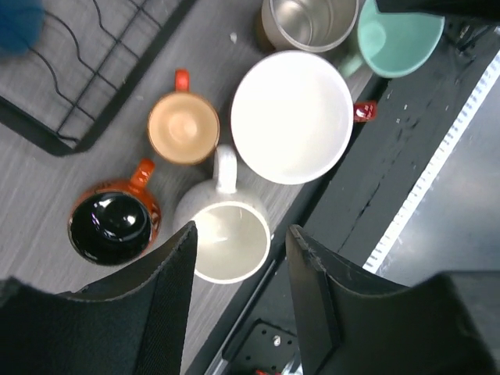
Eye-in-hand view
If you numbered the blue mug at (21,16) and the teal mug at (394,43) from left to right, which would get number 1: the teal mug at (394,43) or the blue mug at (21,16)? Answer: The blue mug
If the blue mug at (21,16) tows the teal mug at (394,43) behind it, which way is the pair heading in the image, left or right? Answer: Left
